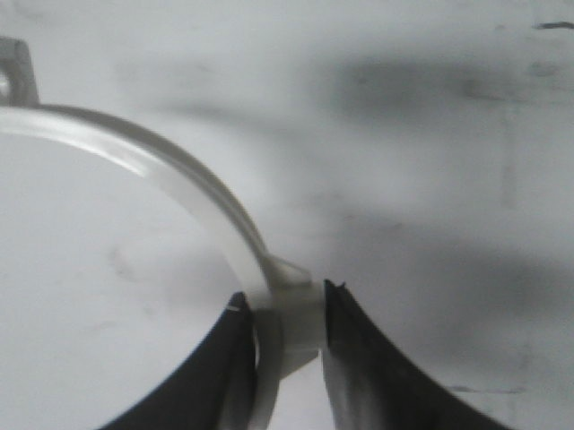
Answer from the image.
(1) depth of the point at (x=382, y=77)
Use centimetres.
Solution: 16.9 centimetres.
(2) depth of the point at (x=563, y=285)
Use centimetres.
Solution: 17.8 centimetres.
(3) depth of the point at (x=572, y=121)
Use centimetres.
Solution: 16.7 centimetres.
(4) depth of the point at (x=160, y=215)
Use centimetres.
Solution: 18.3 centimetres.
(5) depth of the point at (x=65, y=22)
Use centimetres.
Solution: 17.1 centimetres.
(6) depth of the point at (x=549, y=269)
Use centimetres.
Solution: 17.8 centimetres.
